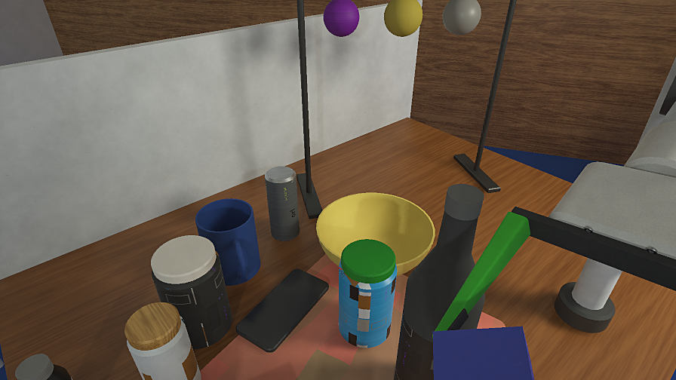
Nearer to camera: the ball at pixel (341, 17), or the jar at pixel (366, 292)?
The jar.
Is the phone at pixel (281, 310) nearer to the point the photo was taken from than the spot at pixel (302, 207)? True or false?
True.
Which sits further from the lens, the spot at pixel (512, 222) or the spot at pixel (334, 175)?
The spot at pixel (334, 175).
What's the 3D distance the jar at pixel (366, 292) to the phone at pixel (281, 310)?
~17.0 cm.
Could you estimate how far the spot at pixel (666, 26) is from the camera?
~218.4 cm.
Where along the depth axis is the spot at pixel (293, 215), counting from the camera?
~72.1 cm.
